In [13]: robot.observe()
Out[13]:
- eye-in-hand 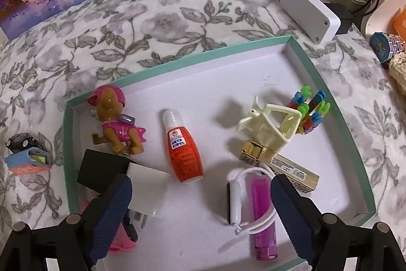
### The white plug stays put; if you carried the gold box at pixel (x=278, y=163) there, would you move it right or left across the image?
left

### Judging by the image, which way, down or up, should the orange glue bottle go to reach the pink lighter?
down

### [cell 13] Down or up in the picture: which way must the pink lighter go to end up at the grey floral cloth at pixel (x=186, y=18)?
up

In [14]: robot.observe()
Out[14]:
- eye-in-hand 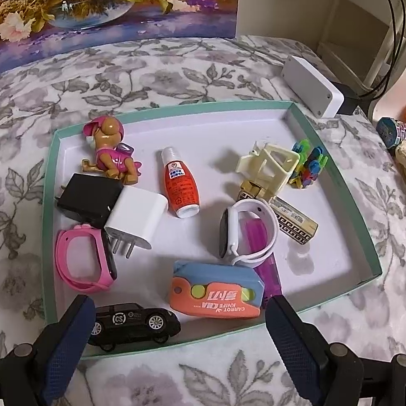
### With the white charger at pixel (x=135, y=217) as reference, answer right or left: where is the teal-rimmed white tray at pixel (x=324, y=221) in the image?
right

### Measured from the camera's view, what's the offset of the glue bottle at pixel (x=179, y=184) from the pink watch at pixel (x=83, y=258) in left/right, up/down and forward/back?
0.087 meters right / 0.067 meters up / 0.007 meters forward

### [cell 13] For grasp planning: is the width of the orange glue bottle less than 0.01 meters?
no

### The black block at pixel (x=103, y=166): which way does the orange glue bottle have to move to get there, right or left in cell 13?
left

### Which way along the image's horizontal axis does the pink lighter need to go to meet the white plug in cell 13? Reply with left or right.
left

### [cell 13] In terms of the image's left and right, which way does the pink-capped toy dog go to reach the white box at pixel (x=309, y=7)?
right

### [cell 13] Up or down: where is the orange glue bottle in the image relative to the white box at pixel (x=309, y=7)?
down

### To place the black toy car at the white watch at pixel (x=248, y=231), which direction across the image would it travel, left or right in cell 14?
right

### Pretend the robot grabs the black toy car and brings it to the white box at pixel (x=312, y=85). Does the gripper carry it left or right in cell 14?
right

